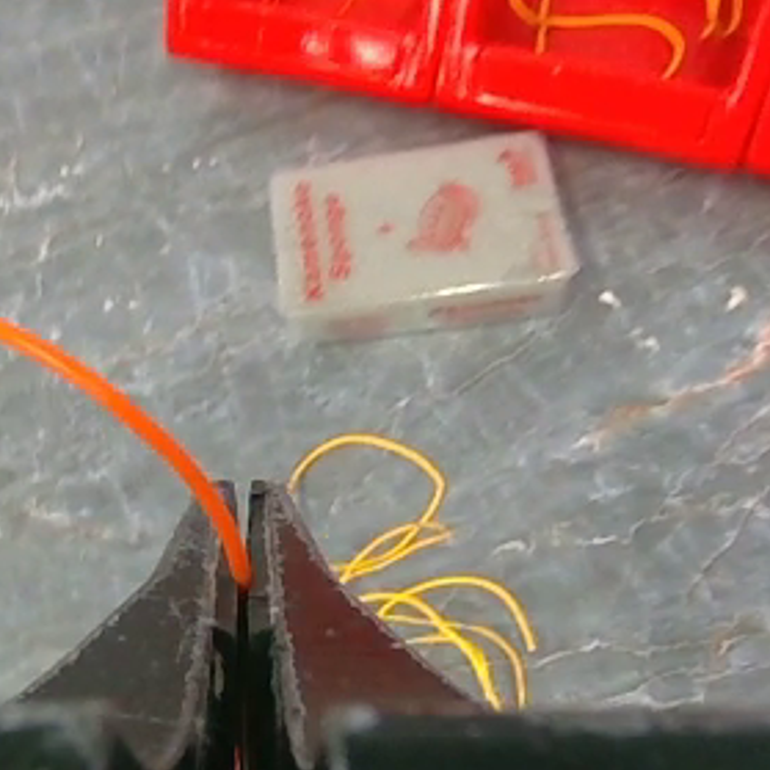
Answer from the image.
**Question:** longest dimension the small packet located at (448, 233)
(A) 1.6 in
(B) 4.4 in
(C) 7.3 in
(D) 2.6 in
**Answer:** (B)

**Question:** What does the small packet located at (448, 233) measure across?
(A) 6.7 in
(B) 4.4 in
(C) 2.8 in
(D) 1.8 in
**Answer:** (C)

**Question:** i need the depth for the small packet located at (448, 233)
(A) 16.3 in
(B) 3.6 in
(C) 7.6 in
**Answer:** (A)

